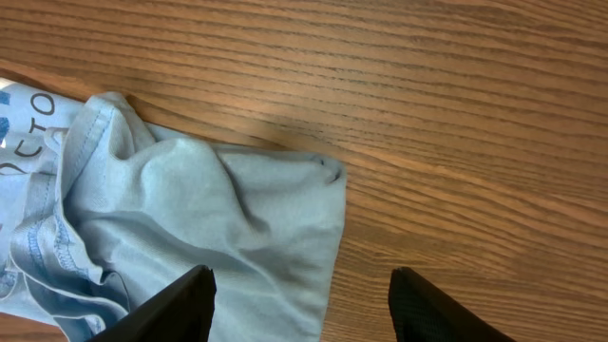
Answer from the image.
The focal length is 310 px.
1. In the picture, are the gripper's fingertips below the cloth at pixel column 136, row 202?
yes
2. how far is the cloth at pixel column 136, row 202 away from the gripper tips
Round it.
6 in
